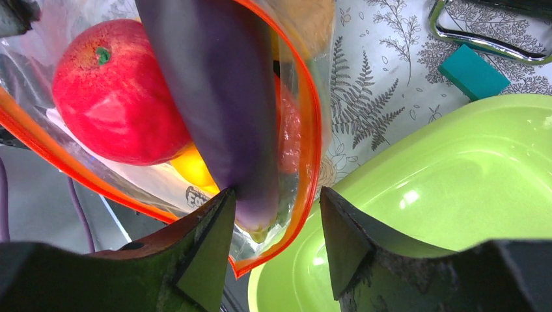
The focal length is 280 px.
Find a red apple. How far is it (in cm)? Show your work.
Pixel: (116, 105)
Edges: (84, 31), (141, 165)
Span in the image = √((141 - 84)² + (165 - 31)²) = 146 px
Real span ≈ 6.6 cm
Depth = focal length × real span / span in the image = 280 × 6.6 / 146 = 12.7 cm
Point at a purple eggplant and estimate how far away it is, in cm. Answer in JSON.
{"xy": [209, 37], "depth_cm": 9.5}
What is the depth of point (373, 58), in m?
0.275
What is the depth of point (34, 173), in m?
0.452
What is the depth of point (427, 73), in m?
0.259
